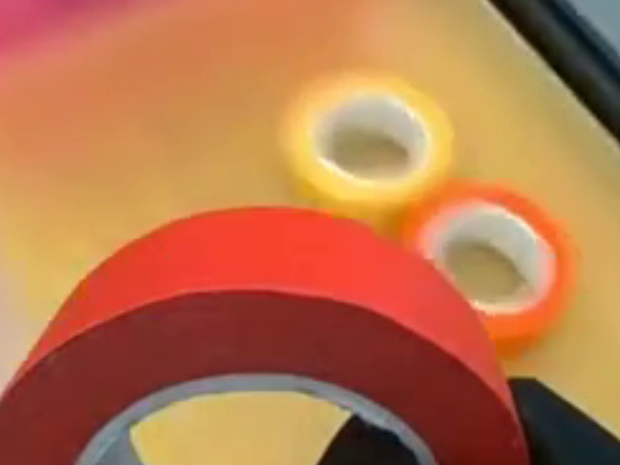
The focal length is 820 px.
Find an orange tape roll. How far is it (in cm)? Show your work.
Location: (478, 217)
Endpoints: (443, 188), (555, 319)
Size in the image = sqrt((555 - 443)^2 + (319 - 188)^2) = 172 px
Real size ≈ 6.4 cm
Depth = focal length * real size / size in the image = 820 * 6.4 / 172 = 30.5 cm
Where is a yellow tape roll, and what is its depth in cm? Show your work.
Location: (364, 130)
Endpoints: (285, 151), (451, 151)
Size in the image = 451 - 285 = 166 px
Real size ≈ 6.3 cm
Depth = focal length * real size / size in the image = 820 * 6.3 / 166 = 31.1 cm
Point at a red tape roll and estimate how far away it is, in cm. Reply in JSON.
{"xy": [262, 298], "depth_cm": 8.0}
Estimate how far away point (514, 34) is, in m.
0.353
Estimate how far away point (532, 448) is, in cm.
8.5
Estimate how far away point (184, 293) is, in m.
0.080
